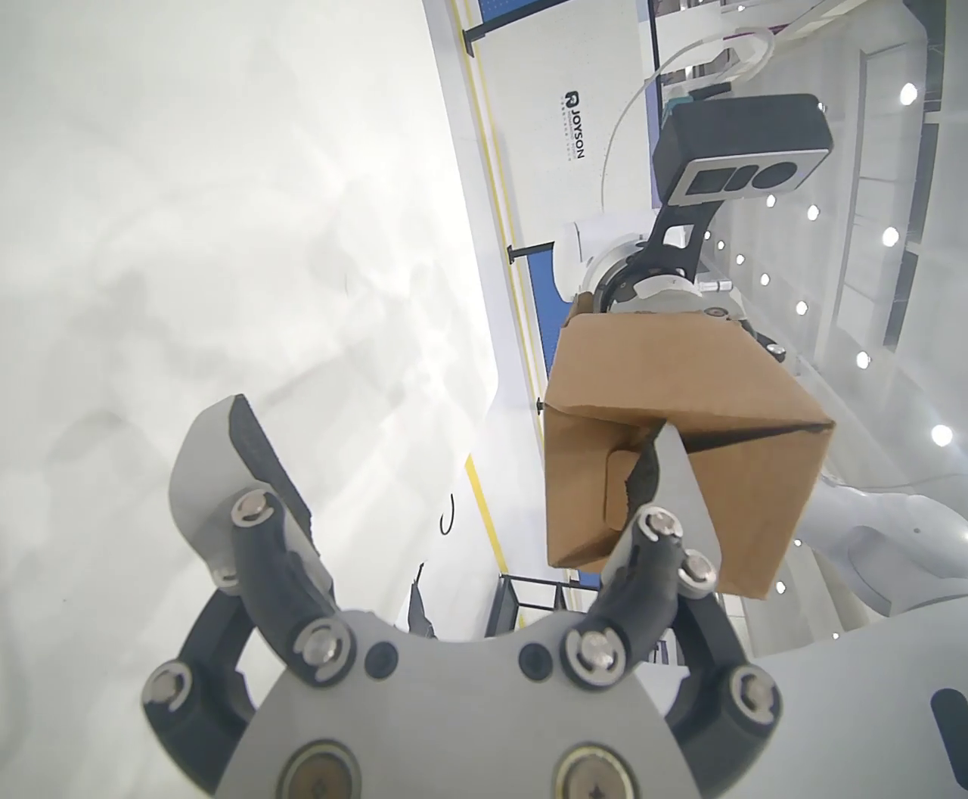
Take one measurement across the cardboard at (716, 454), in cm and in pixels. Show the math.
Actual span ≈ 8.6 cm
Endpoints: (545, 425), (819, 472)
Span in the image = sqrt((819 - 545)^2 + (472 - 425)^2) = 278 px
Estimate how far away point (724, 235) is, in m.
5.48
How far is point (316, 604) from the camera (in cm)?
6.4
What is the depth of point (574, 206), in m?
2.59
